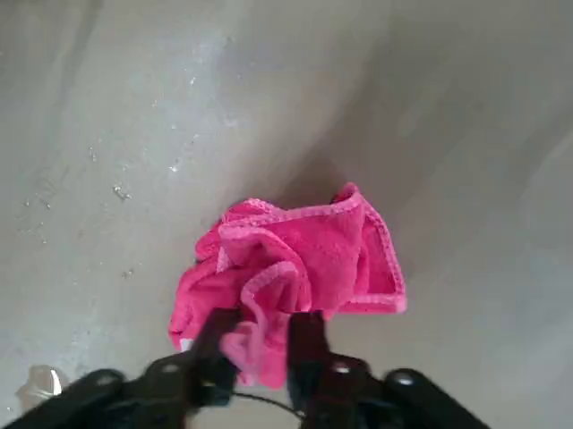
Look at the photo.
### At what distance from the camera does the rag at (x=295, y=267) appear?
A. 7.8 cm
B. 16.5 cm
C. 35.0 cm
B

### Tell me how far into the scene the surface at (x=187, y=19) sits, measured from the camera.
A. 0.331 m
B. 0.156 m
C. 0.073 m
B

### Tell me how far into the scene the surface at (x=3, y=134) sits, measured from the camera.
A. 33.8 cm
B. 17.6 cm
B

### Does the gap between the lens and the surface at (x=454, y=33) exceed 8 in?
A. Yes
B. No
B

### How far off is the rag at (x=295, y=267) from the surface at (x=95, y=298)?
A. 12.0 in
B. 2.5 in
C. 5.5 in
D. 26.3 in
C

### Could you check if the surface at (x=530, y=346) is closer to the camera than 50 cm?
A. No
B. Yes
B

